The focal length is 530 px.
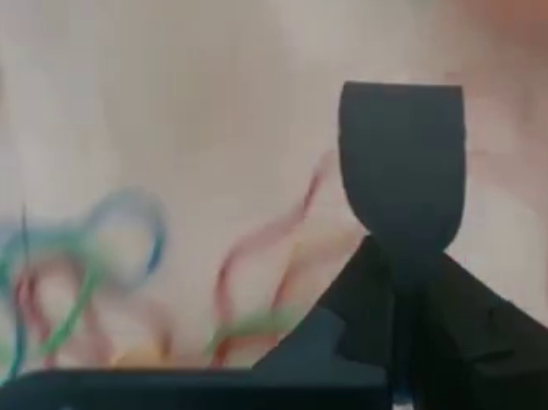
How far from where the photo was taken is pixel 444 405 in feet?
0.215

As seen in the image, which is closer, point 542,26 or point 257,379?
point 257,379

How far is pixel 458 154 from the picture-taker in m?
0.089

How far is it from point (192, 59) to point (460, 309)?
22.1 centimetres

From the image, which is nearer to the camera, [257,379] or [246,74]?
[257,379]

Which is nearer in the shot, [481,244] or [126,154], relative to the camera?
[481,244]

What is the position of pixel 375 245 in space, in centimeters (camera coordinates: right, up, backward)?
(2.0, -0.8, -10.1)

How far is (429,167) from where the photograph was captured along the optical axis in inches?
3.54

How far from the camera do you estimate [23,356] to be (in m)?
0.249

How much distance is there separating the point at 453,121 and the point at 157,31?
21.4 centimetres

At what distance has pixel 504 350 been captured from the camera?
0.061 metres

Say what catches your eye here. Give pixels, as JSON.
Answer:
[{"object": "black rubber band", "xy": [401, 157]}]

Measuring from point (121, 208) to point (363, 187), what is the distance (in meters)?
0.185

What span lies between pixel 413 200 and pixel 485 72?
18.1cm

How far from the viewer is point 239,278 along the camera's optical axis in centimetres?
24.2

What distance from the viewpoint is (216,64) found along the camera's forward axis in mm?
262

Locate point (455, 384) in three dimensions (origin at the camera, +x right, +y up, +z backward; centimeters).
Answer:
(2.1, -2.1, -6.1)

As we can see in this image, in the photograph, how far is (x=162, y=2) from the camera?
272 millimetres
